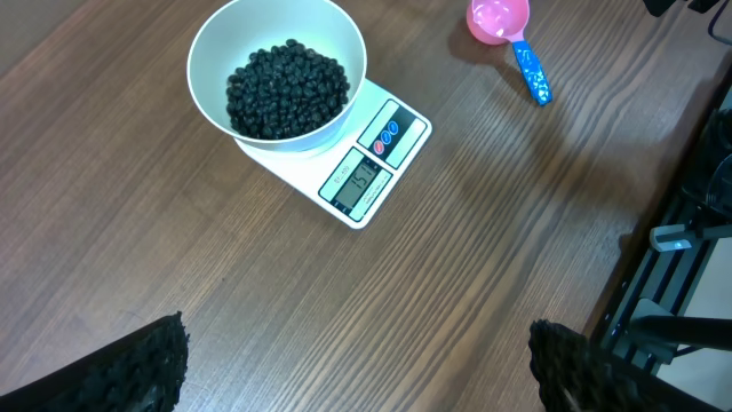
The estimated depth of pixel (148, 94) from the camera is 44.9 centimeters.
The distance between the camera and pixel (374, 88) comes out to 42.9 centimeters.
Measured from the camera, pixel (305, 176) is 40.1 centimeters away.
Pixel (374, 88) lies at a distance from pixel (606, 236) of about 31.2 centimeters.
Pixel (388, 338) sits 38.5 centimeters from the camera.
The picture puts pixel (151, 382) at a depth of 8.2 centimeters.
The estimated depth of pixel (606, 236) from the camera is 41.5 centimeters.
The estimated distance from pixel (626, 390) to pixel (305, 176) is 36.0 centimeters.
